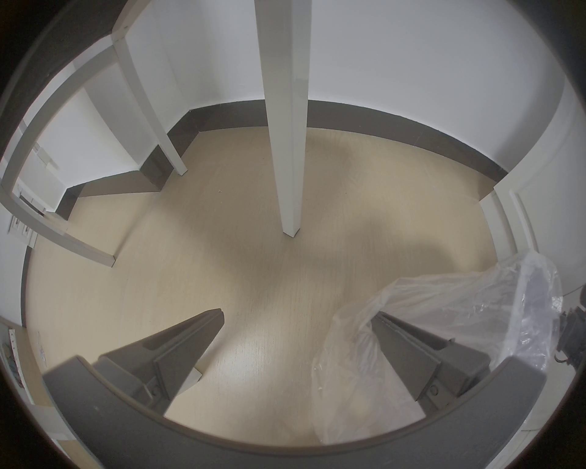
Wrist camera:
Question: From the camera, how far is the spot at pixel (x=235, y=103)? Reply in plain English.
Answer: The estimated depth of the spot at pixel (x=235, y=103) from the camera is 385mm.

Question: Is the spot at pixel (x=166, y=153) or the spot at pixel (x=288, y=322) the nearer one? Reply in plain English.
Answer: The nearer to the camera, of the spot at pixel (x=166, y=153) and the spot at pixel (x=288, y=322), is the spot at pixel (x=288, y=322).

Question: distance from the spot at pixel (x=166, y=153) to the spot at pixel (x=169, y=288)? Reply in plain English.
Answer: The distance separating the spot at pixel (x=166, y=153) and the spot at pixel (x=169, y=288) is roughly 328mm.

